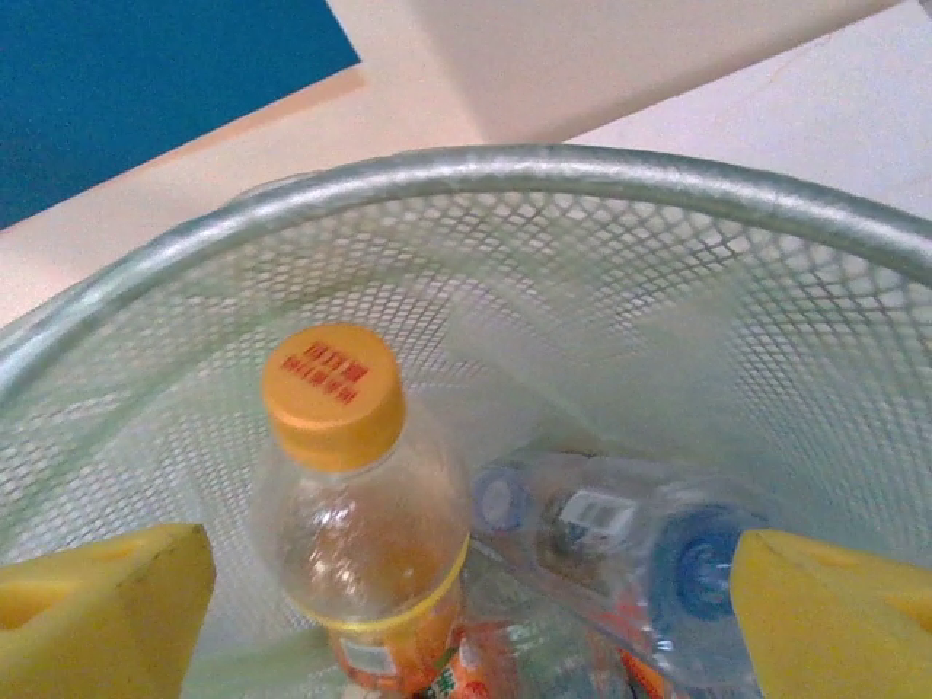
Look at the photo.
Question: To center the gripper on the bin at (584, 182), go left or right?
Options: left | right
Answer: right

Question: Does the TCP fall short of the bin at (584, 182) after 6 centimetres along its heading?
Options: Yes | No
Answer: No

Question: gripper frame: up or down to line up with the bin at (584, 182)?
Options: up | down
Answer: up

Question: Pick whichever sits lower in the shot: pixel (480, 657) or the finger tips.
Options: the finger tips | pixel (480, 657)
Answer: pixel (480, 657)

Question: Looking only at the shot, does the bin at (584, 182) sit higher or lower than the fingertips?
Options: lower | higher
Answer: higher

